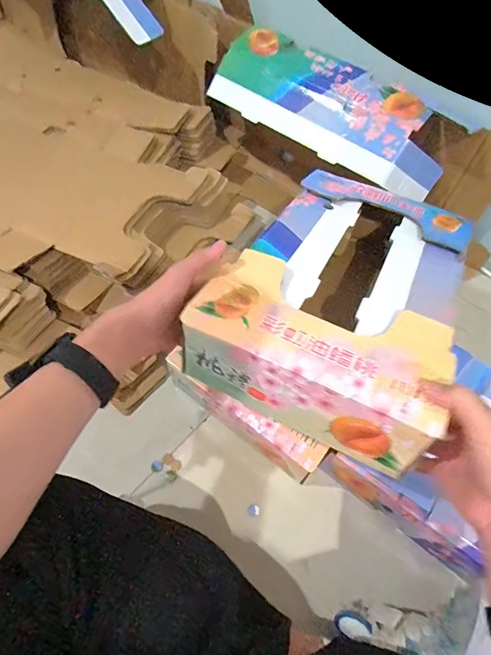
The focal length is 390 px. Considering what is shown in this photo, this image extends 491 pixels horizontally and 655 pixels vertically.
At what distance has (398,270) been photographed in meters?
0.468

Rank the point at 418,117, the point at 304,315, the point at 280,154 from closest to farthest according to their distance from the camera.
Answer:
the point at 304,315 → the point at 418,117 → the point at 280,154

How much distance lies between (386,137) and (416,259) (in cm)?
27.7

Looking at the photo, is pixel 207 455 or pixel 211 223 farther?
pixel 211 223

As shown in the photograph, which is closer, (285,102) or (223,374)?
(223,374)

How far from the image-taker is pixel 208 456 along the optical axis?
0.572 m

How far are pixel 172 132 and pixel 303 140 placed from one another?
269 millimetres

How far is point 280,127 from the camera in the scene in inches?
28.58

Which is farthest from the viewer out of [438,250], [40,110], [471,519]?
[40,110]

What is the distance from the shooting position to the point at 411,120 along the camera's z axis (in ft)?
2.089

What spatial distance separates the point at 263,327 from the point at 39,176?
62.9 cm

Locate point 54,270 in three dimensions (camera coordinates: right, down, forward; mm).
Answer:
(-307, -91, 629)

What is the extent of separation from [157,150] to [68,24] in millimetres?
596

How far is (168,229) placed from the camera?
700 millimetres

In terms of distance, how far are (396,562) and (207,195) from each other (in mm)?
663

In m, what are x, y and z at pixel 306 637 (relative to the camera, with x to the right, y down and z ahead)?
(0.067, 0.343, 0.433)

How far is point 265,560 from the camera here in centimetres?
49.7

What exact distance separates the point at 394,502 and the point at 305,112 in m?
0.644

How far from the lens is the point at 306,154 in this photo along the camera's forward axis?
3.114 feet

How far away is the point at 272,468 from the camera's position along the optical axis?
1.843 ft

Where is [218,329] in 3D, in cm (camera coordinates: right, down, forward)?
(-2.5, 0.2, 36.8)

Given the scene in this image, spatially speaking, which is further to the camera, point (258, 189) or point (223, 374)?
point (258, 189)

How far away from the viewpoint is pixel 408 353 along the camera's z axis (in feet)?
1.186
